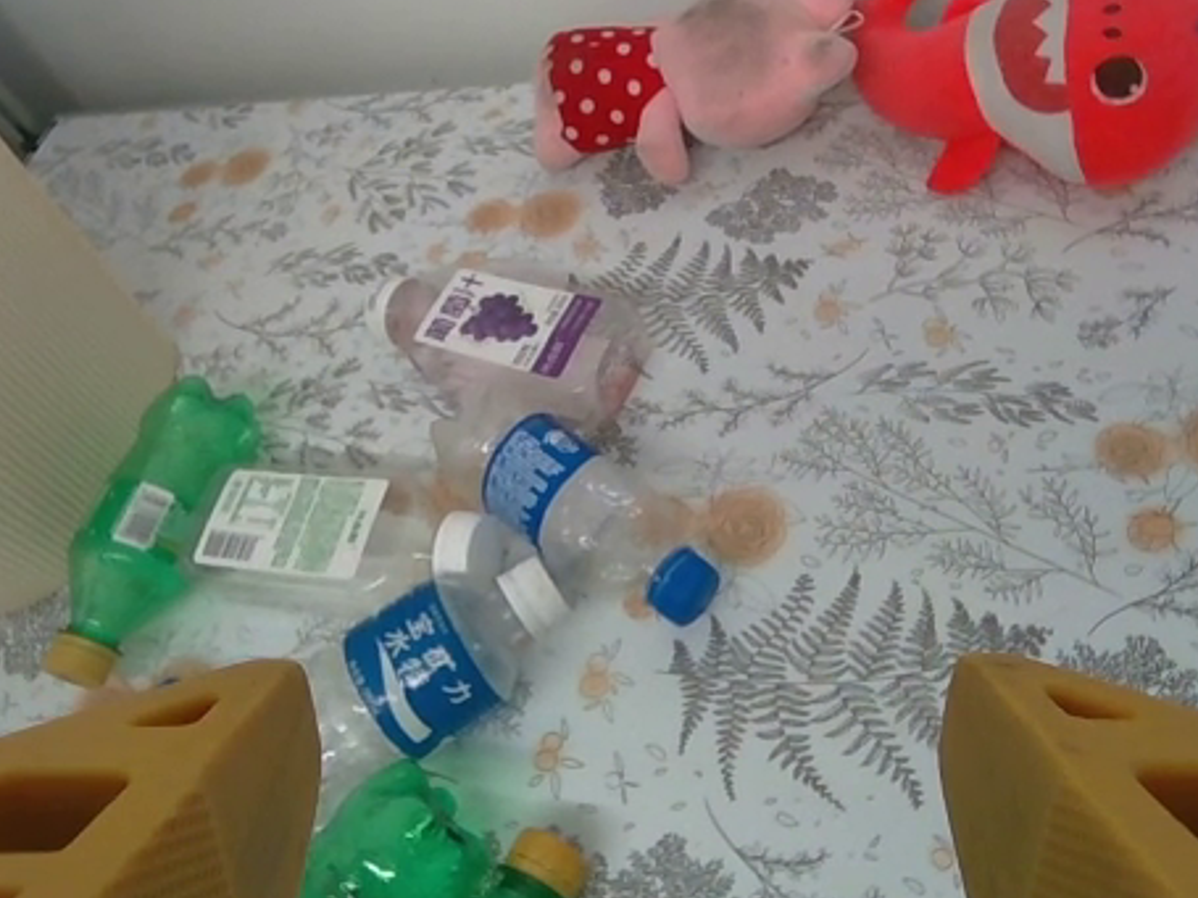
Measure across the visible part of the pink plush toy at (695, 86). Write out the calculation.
Real size ≈ 19.6 cm
Endpoints: (535, 132), (849, 42)
Apparent size = √((849 − 535)² + (132 − 42)²) = 327 px
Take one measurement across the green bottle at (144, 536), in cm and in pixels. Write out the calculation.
Real size ≈ 15.2 cm
Endpoints: (65, 677), (220, 402)
Apparent size = √((220 − 65)² + (677 − 402)²) = 316 px
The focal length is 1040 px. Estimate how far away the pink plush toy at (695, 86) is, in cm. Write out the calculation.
Distance from the camera = focal length × real size ÷ apparent size = 1040 × 19.6 ÷ 327 = 62.3 cm
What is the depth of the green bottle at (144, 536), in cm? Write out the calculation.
Distance from the camera = focal length × real size ÷ apparent size = 1040 × 15.2 ÷ 316 = 50.0 cm
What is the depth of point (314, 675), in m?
0.493
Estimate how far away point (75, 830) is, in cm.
7.2
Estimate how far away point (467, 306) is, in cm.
55.9
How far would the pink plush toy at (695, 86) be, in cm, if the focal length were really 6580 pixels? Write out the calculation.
Distance from the camera = focal length × real size ÷ apparent size = 6580 × 19.6 ÷ 327 = 394.4 cm
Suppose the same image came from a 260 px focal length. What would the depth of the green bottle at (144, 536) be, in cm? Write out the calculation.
Distance from the camera = focal length × real size ÷ apparent size = 260 × 15.2 ÷ 316 = 12.5 cm
